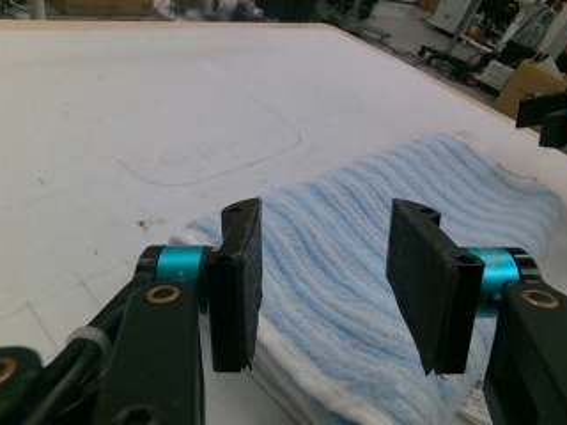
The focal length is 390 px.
- measured depth of the spot at (41,289): 154 millimeters
- nearest to cam (the spot at (413,71)|the towel at (374,231)): The towel at (374,231)
- the spot at (108,395) camera distance: 48 millimeters
- depth at the spot at (378,78): 488 millimeters
- the spot at (452,255) z distance from camera: 71 millimeters
